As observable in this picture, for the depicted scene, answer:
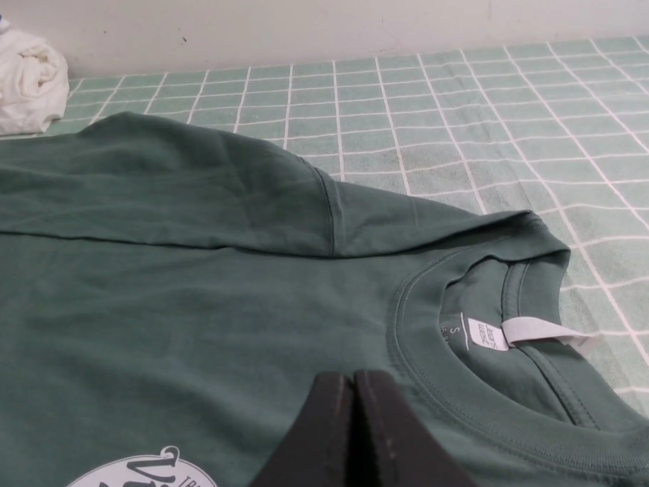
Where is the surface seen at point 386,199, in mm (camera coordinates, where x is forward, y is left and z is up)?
(431, -42, 29)

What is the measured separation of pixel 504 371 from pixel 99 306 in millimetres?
237

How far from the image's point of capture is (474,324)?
13.08 inches

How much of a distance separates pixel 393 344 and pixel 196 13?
1.739 ft

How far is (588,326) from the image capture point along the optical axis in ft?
1.12

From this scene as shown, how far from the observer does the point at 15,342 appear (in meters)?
0.37

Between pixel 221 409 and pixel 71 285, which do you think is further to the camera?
pixel 71 285

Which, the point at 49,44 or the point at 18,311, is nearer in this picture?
the point at 18,311

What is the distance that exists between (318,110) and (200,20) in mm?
209

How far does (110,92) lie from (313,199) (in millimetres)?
392

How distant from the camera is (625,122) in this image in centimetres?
53.9

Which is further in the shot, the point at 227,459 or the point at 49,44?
the point at 49,44

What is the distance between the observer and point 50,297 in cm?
39.8

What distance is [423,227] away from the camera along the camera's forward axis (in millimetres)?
413

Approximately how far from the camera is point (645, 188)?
1.472 feet

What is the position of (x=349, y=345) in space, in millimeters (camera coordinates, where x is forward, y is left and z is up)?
(338, -13, -54)

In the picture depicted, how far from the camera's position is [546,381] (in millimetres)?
300

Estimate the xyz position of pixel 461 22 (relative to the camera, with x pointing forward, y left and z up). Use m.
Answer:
(0.722, -0.153, 0.247)

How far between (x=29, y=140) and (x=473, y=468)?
50.7cm

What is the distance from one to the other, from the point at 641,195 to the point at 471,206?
0.12 metres

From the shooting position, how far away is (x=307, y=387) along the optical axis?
31.8 centimetres

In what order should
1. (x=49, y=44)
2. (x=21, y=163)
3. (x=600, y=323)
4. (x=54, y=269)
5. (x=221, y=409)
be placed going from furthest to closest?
(x=49, y=44), (x=21, y=163), (x=54, y=269), (x=600, y=323), (x=221, y=409)

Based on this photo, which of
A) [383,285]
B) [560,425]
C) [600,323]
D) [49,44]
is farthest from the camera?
[49,44]
